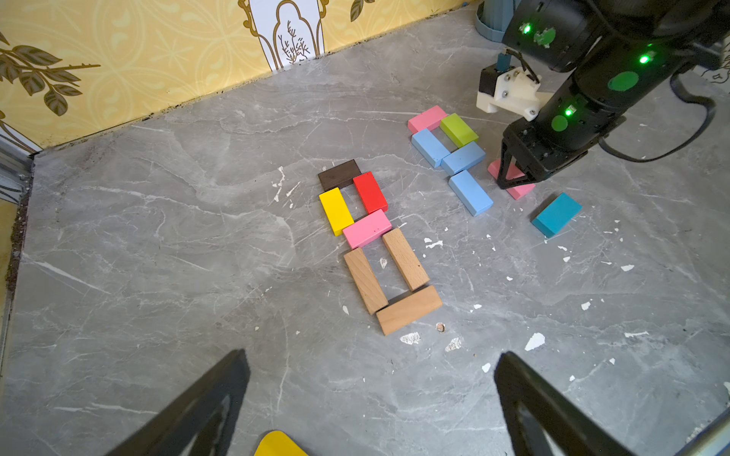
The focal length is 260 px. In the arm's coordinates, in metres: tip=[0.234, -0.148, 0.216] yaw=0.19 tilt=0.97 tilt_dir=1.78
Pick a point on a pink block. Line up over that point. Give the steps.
Pink block: pixel (425, 117)
Going straight down, the gripper lands at: (373, 366)
Offset right in the image ≈ 0.091 m
Offset up in the image ≈ 0.334 m
Image right, in the arm's axes = (cos(yaw), sin(yaw)) = (cos(0.19), sin(0.19)) = (0.982, 0.189)
Image up, in the arm's axes = (-sin(yaw), cos(yaw)) = (-0.189, 0.982)
Move = offset right * image right + offset up * image up = 0.091 * (0.982, 0.189) + 0.334 * (-0.189, 0.982) = (0.026, 0.345) m
Goal = tip + move = (0.234, -0.148) + (0.026, 0.345) = (0.260, 0.197) m
Length of the move = sqrt(0.026^2 + 0.345^2) = 0.346 m
Lined up to begin with (within 0.02 m)? 0.346 >= 0.02, so no
